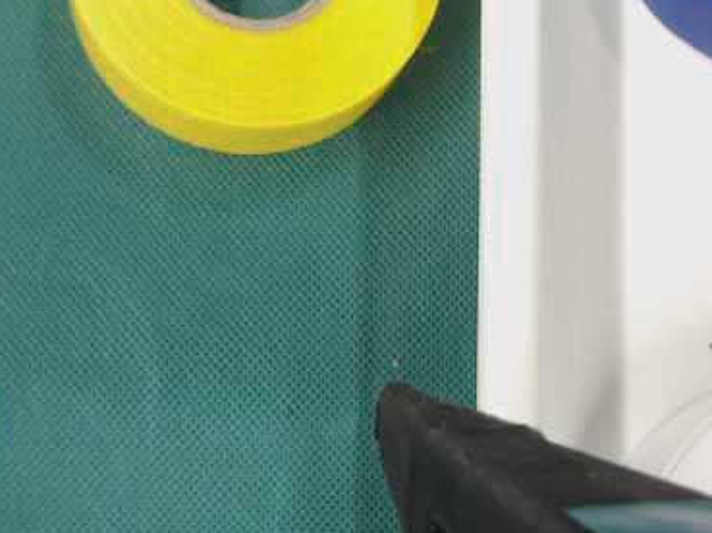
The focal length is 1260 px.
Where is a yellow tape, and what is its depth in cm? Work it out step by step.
Location: (226, 84)
Endpoints: (76, 23), (429, 23)
Size in pixels = 429 − 76 = 353 px
Actual size ≈ 6.8 cm
Distance = focal length × actual size ÷ size in pixels = 1260 × 6.8 ÷ 353 = 24.3 cm
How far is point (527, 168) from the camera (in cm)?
21.5
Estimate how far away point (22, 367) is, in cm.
24.9
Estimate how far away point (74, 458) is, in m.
0.248
